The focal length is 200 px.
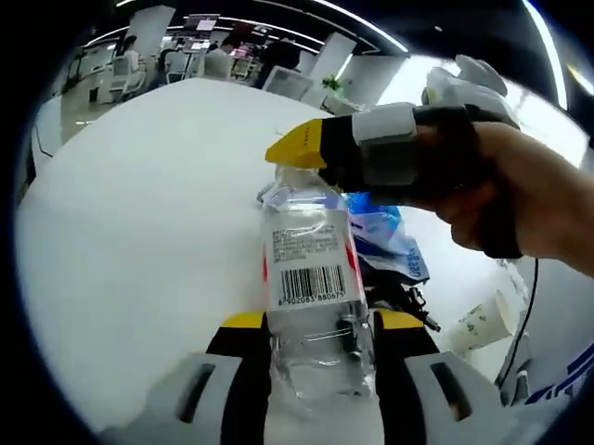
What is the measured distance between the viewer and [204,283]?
0.412ft

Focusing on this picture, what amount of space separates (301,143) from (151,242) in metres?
0.143

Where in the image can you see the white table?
(139,213)

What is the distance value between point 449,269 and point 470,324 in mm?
168

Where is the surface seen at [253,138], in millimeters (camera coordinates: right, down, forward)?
(-114, -165, 321)

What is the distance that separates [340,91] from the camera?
9.754ft

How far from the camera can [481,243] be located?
9.6cm

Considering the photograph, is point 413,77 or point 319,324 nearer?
point 319,324

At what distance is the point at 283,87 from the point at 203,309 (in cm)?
196.4

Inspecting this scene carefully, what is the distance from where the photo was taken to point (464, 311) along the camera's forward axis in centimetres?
24.3

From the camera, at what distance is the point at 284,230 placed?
11.2cm

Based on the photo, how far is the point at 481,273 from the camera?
406 millimetres

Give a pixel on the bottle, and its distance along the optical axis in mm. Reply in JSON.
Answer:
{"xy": [311, 287], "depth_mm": 96}

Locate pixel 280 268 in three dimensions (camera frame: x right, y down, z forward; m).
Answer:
(-0.018, 0.021, 0.101)

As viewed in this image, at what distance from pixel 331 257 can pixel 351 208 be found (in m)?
0.155

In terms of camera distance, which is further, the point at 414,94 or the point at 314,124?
the point at 414,94

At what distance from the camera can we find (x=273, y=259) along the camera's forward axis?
104mm

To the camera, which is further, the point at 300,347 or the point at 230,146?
the point at 230,146

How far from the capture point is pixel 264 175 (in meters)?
0.252
